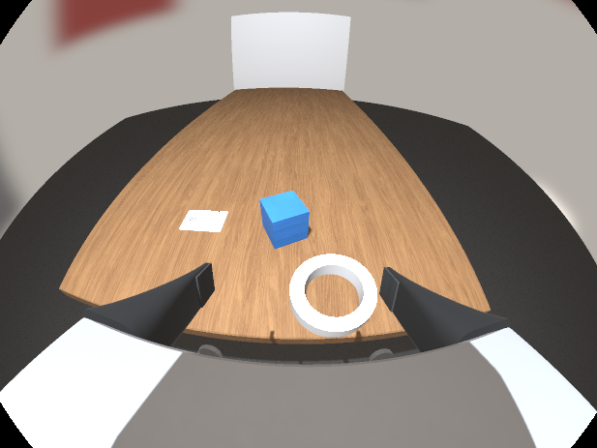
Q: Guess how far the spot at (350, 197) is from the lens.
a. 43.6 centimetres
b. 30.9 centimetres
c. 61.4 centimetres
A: a
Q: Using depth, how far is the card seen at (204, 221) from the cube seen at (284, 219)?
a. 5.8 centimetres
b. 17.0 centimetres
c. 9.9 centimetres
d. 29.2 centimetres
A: b
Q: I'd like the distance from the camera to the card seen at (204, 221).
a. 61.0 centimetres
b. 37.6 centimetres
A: b
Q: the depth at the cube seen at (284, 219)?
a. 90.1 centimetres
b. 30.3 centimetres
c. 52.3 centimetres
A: b
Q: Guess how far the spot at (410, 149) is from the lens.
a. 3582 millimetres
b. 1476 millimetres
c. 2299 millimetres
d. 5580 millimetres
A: c
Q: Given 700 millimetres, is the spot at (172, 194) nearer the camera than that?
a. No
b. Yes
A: b
